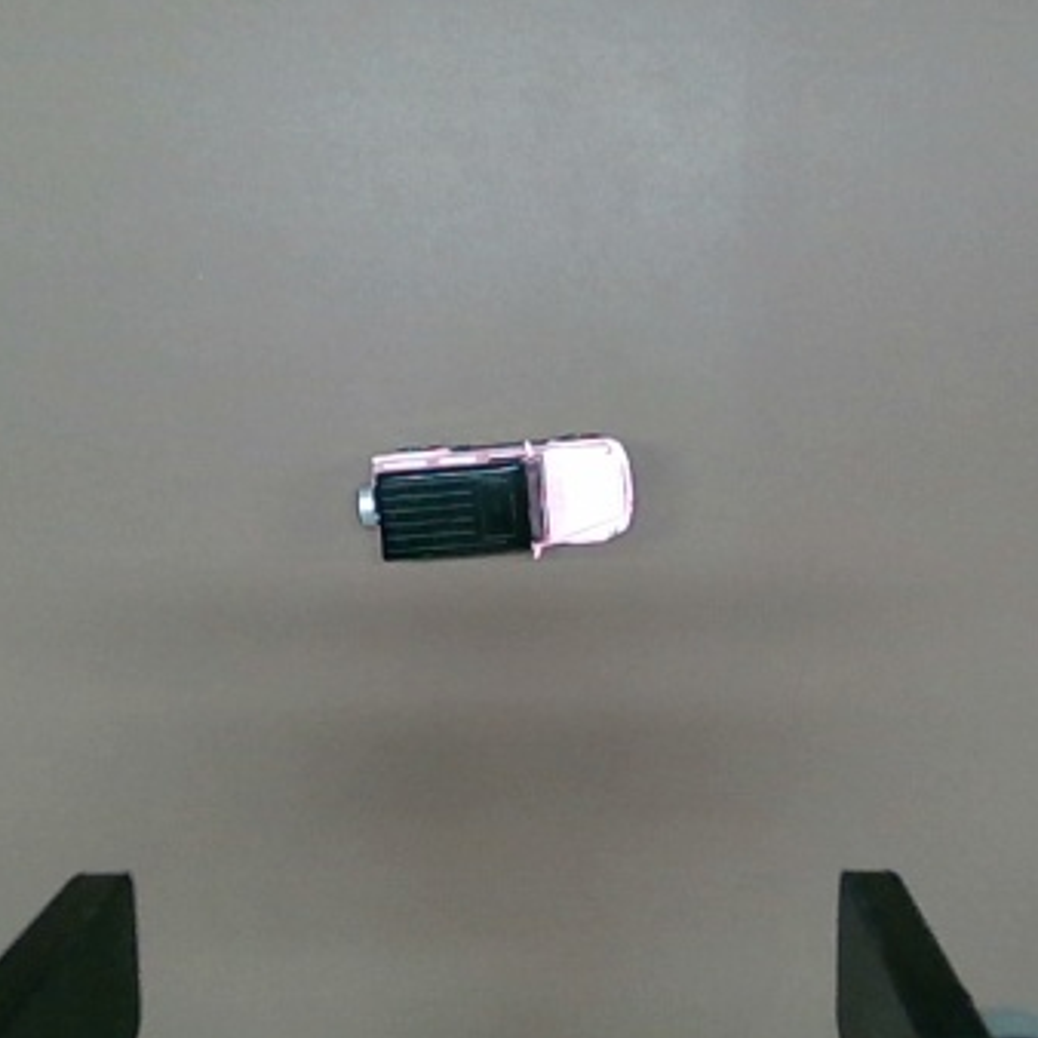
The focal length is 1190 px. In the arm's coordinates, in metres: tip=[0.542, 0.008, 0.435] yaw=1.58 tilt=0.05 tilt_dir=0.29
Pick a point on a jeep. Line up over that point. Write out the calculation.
Jeep: pixel (499, 502)
Going straight down, the gripper lands at: (533, 457)
Gap right in the image ~ -0.017 m
Gap up in the image ~ -0.019 m
Image right, in the arm's axes = (cos(yaw), sin(yaw)) = (cos(1.58), sin(1.58)) = (-0.009, 1.000)
Image up, in the arm's axes = (-sin(yaw), cos(yaw)) = (-1.000, -0.009)
Move = gap right * image right + gap up * image up = -0.017 * (-0.009, 1.000) + (-0.019) * (-1.000, -0.009) = (0.019, -0.017) m
Goal = tip + move = (0.542, 0.008) + (0.019, -0.017) = (0.561, -0.009) m
Length of the move = sqrt(0.019**2 + (-0.017)**2) = 0.025 m
Already lined up (within 0.02 m)? 0.025 >= 0.02, so no
